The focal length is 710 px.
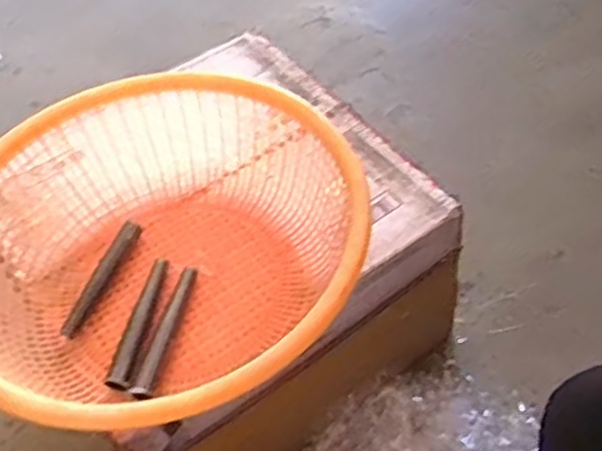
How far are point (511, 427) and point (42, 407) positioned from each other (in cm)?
59.1

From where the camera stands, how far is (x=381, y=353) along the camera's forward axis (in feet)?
2.880

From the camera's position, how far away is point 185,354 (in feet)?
2.356

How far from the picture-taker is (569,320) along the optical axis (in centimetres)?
101.9

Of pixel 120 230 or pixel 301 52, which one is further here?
pixel 301 52

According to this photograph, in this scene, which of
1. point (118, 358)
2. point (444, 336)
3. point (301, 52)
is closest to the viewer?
point (118, 358)

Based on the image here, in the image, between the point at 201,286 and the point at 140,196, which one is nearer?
the point at 201,286

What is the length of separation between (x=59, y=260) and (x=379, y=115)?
0.739 meters

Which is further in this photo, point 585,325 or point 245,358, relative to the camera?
point 585,325

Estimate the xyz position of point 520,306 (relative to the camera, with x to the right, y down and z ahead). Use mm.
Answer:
(327, 121, 1038)

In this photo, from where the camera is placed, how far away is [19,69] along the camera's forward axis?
4.827 ft

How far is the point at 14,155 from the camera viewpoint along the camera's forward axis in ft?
2.537

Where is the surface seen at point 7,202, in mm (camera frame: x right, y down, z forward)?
(-314, -24, 782)

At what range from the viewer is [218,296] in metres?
0.762

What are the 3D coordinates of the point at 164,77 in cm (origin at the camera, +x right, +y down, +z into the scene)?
(-15.0, -16.4, 80.0)

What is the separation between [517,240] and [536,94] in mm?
363

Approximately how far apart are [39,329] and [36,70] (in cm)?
86.9

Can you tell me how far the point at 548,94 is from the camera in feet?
4.240

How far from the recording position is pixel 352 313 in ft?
2.714

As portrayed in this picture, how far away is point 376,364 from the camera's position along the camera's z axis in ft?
2.891

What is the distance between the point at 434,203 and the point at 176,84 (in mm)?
322

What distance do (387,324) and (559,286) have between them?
0.343m

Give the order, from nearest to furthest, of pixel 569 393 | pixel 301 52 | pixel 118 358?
pixel 569 393 < pixel 118 358 < pixel 301 52
